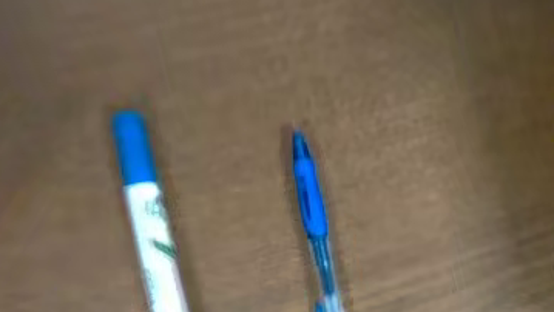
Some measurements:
If you stretched a string from the spot at (x=118, y=274) straight to the spot at (x=520, y=193), how long would it be in meters?
About 0.219 m
If you stretched a string from the spot at (x=488, y=229) straight to the spot at (x=459, y=223), how long would it be in meters?
About 0.016 m
If you stretched a string from the spot at (x=406, y=249) straight to the spot at (x=457, y=74), how long would it be in meters?
About 0.099 m
Looking at this photo, is the spot at (x=520, y=193) or the spot at (x=34, y=25) farther from where the picture was taken?
The spot at (x=34, y=25)
Where along the depth axis is the spot at (x=488, y=229), counting from the camera in meters?
About 0.250 m
Estimate depth: the spot at (x=459, y=223). (Unit: meters)
About 0.253 m
